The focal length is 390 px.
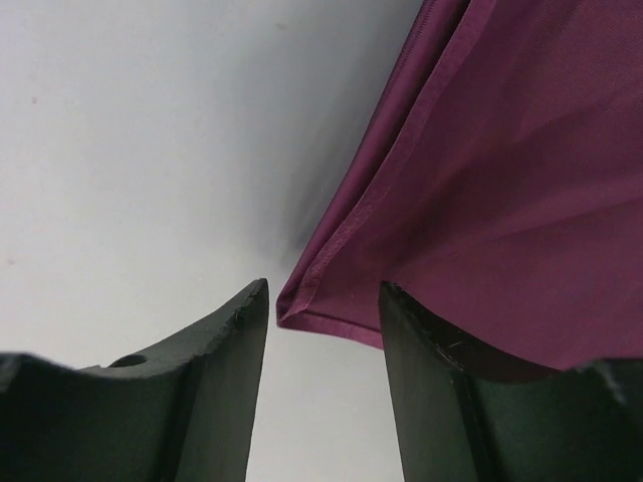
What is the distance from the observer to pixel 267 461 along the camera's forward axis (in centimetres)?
24.3

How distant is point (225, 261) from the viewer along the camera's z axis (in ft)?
0.573

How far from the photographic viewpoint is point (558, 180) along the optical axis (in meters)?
0.148

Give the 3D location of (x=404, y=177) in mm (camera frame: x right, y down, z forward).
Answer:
(29, -23, 147)

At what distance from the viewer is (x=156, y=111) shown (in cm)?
14.5

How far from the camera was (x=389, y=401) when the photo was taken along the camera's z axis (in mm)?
212

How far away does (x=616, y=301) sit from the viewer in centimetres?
16.9

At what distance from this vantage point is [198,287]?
0.597ft

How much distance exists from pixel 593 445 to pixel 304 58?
132 mm

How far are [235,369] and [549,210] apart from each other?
0.430 feet

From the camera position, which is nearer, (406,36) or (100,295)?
(406,36)

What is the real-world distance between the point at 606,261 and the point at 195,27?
0.602 feet

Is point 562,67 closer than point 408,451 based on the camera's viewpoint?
No

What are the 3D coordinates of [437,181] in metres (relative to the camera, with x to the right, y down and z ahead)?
(0.043, -0.022, 0.150)

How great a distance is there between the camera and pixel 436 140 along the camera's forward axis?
0.141 m

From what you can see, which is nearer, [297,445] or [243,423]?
[243,423]

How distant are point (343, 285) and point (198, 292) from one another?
68 millimetres
